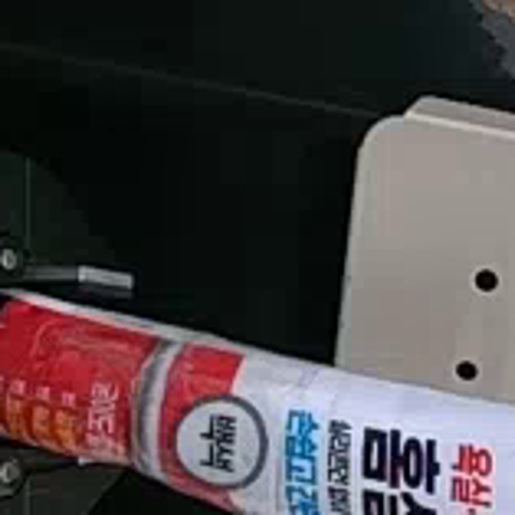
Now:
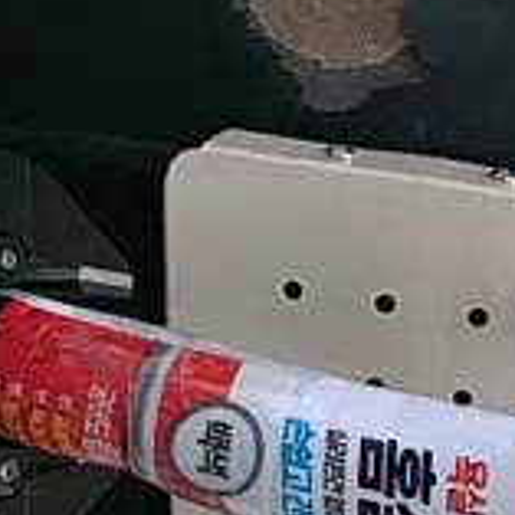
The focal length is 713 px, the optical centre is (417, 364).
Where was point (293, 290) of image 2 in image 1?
[486, 281]
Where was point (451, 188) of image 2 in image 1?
out of view
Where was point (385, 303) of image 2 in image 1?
out of view
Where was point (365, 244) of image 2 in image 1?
out of view
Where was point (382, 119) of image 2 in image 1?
out of view
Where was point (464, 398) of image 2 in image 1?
out of view
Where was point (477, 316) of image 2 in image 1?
out of view
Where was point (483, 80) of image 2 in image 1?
out of view
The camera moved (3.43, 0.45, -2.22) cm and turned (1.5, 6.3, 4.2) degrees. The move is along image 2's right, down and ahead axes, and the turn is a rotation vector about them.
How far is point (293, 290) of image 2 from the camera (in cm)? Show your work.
Match in image 1: (486, 281)
Lens distortion: small
With the camera's turn undone = (486, 281) rotated by (-1.5, -6.3, -4.2) degrees = (402, 298)
Shift in x = 402 - 293 = 109 px
Pixels from centre = 402 - 417 = -15 px
Depth = (focal length × move right - pixels from centre × move ahead) / shift = (713 × 3.43 - (-15) × (-2.22)) / 109 = (2445.59 - 33.3) / 109 = 2412.29 / 109 = 22.1 cm
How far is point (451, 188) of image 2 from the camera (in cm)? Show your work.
Match in image 1: out of view, so can't triangulate
Depth by eye ≈ 20.5 cm
